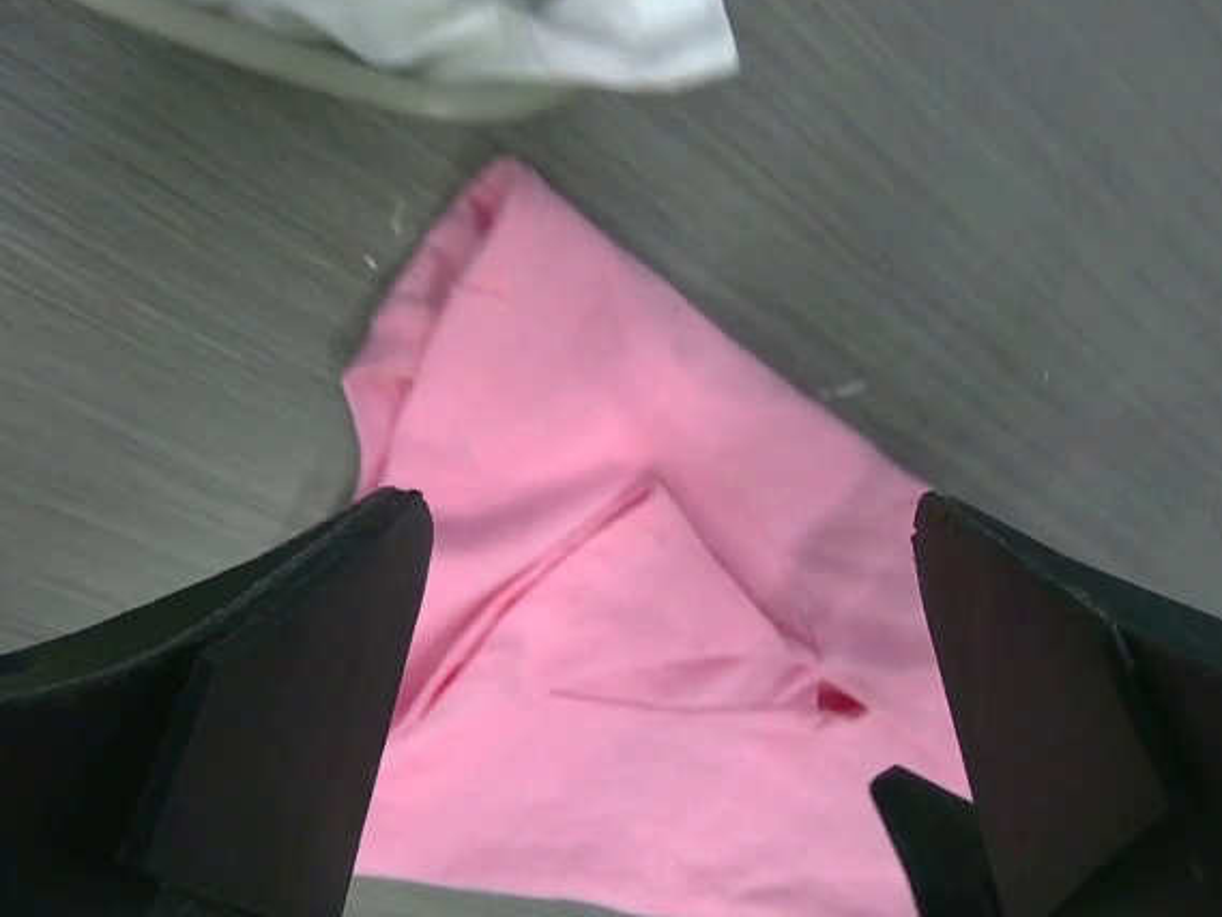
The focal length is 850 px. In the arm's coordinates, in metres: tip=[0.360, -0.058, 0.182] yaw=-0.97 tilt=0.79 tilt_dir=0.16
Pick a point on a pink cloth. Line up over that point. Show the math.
Pink cloth: at (671, 668)
Where the gripper would land: (500, 388)
Gap right in the picture: about 0.066 m
Gap up in the picture: about -0.120 m
Picture right, in the arm's axes = (cos(yaw), sin(yaw)) = (cos(-0.97), sin(-0.97)) = (0.565, -0.825)
Picture up, in the arm's axes = (-sin(yaw), cos(yaw)) = (0.825, 0.565)
Move = gap right * picture right + gap up * picture up = 0.066 * (0.565, -0.825) + (-0.120) * (0.825, 0.565) = (-0.062, -0.122) m
New position = tip + move = (0.360, -0.058) + (-0.062, -0.122) = (0.298, -0.180) m
Distance to move = sqrt((-0.062)^2 + (-0.122)^2) = 0.137 m
Lined up before the move (within 0.02 m)? 0.137 >= 0.02, so no
